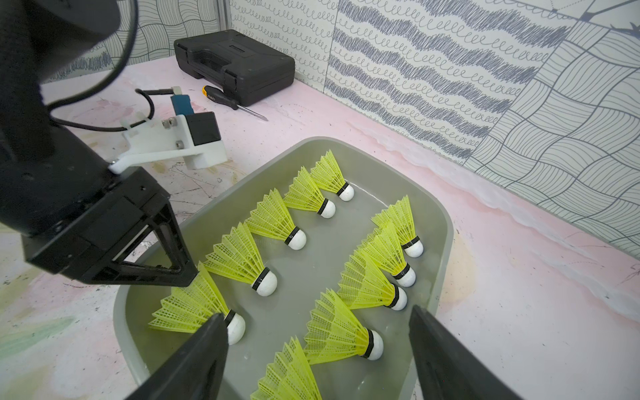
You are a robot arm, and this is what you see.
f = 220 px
Is the shuttlecock located at 338,338 sitting left or right of the fingertips?
1: right
2: left
1: right

Robot, how far up or down in your own frame do you need to shift to line up with the shuttlecock located at 338,338?
1: up 11.3 cm
2: down 11.3 cm
2: down 11.3 cm

What advance is still needed to bring the fingertips level with the shuttlecock located at 338,338?
1: 3.4 cm
2: 6.7 cm
2: 6.7 cm

